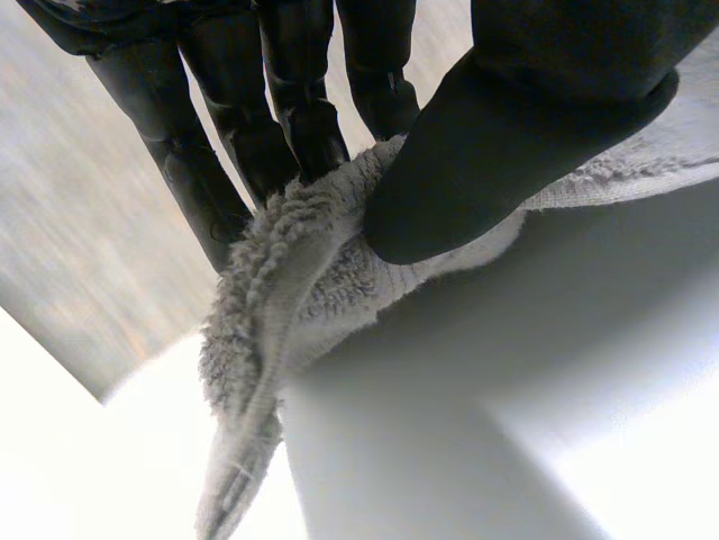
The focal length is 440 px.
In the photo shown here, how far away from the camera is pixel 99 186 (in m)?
0.59

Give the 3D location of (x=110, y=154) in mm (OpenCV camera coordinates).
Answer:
(-333, -159, 584)

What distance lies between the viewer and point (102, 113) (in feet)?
1.88

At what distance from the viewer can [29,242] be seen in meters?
0.58

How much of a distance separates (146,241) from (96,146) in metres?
0.14

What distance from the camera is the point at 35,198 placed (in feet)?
1.88

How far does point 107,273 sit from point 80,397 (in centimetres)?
18.2

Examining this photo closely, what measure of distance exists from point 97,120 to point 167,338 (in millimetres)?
311

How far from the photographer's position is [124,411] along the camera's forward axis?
0.65m

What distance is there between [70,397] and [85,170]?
0.31 m

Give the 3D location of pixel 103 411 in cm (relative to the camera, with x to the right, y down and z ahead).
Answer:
(-37.3, 20.0, 63.6)

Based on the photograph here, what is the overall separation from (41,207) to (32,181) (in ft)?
0.11

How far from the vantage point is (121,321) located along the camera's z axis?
631 mm

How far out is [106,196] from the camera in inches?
23.36

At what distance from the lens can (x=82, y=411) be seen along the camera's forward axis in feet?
2.00

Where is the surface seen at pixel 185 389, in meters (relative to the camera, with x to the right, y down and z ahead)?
(-0.246, 0.163, 0.618)

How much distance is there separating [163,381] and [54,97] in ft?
1.35

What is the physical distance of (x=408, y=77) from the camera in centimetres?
65.4
